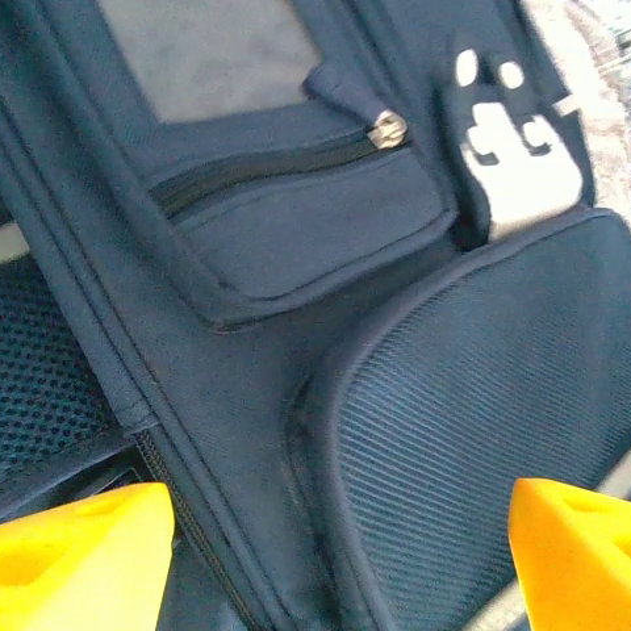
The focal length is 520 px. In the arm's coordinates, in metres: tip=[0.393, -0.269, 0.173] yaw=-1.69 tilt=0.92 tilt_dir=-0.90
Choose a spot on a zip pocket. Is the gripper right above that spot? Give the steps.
Zip pocket: pixel (299, 196)
Going straight down, the gripper lands at: (180, 468)
Gap right in the picture ≈ 0.031 m
Gap up in the picture ≈ 0.080 m
Picture right, in the arm's axes = (cos(yaw), sin(yaw)) = (cos(-1.69), sin(-1.69)) = (-0.119, -0.993)
Picture up, in the arm's axes = (-sin(yaw), cos(yaw)) = (0.993, -0.119)
Move = gap right · picture right + gap up · picture up = 0.031 · (-0.119, -0.993) + 0.080 · (0.993, -0.119) = (0.076, -0.040) m
Goal = tip + move = (0.393, -0.269) + (0.076, -0.040) = (0.469, -0.309) m
Length of the move = √(0.076² + (-0.040)²) = 0.086 m
Lined up (within 0.02 m)? 0.086 ≥ 0.02, so no
